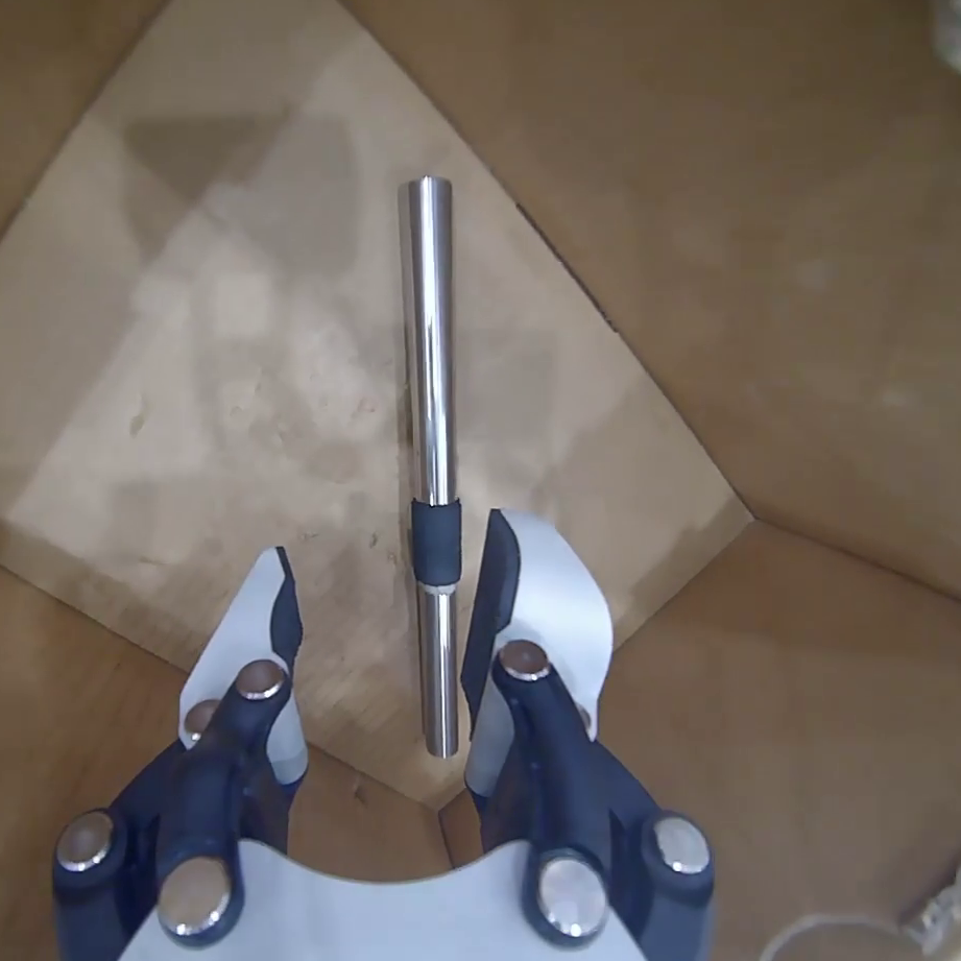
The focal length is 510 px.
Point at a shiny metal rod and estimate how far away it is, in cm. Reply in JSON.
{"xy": [431, 376], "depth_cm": 17.6}
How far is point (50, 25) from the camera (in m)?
0.107
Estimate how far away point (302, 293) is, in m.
0.172
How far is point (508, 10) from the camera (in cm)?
10.4
